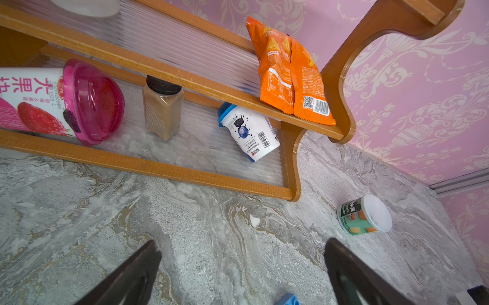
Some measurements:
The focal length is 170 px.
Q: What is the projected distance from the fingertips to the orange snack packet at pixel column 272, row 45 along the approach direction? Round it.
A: around 7 inches
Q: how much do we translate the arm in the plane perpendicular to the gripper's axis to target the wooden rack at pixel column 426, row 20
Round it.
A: 7 inches to the right, then 5 inches up
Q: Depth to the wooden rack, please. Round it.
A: around 7 inches
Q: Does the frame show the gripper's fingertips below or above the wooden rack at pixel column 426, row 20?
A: below
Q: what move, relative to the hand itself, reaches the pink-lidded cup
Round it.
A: 8 inches to the left, then 2 inches up, then 5 inches forward
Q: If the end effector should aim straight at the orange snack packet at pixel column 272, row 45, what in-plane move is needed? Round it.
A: 1 inch to the right, then 4 inches up
